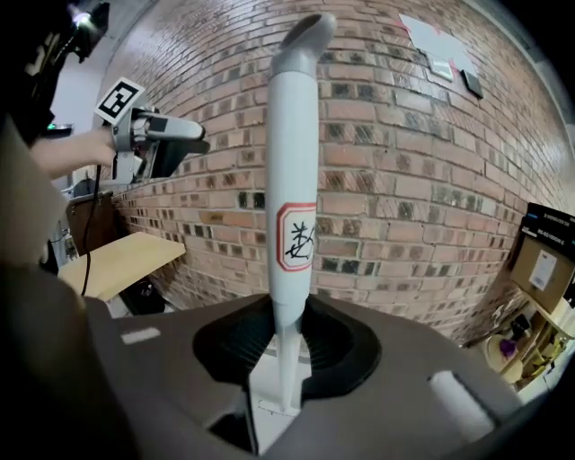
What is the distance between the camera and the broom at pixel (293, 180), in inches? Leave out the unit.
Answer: 2.4
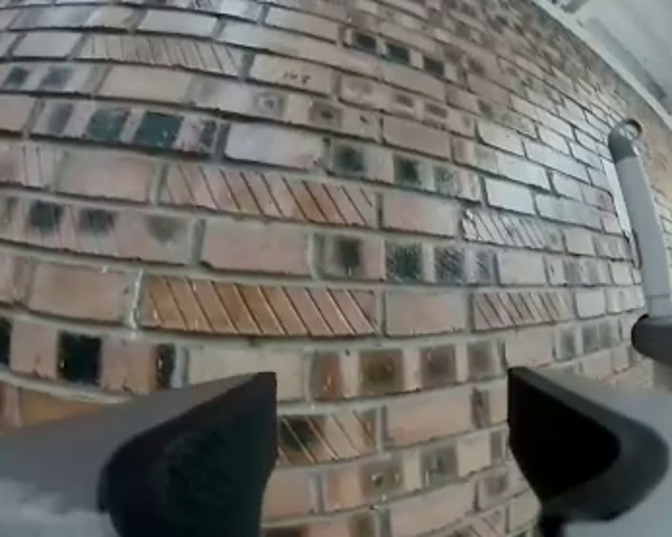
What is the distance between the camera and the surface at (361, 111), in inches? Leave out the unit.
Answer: 14.3
